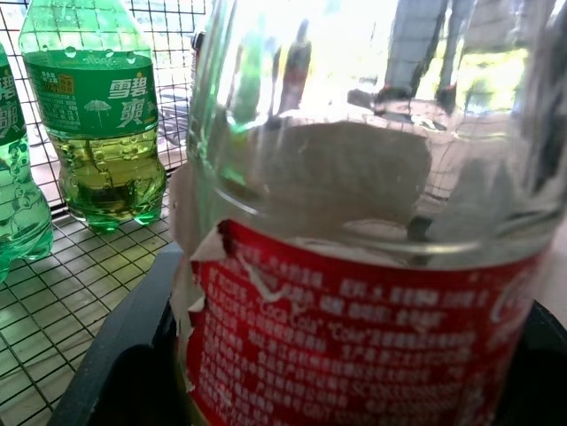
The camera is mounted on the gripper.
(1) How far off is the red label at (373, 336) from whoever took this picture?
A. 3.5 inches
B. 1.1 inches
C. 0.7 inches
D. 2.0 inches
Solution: D. 2.0 inches
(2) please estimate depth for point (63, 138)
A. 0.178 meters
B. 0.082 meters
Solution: A. 0.178 meters
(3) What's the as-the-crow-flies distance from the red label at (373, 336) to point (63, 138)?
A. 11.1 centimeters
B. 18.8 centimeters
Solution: B. 18.8 centimeters
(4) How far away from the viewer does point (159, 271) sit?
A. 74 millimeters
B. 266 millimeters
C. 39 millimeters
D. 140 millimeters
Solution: A. 74 millimeters
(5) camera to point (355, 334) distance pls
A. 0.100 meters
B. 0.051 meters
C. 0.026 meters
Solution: B. 0.051 meters
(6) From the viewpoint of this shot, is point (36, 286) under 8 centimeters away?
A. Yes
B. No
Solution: B. No
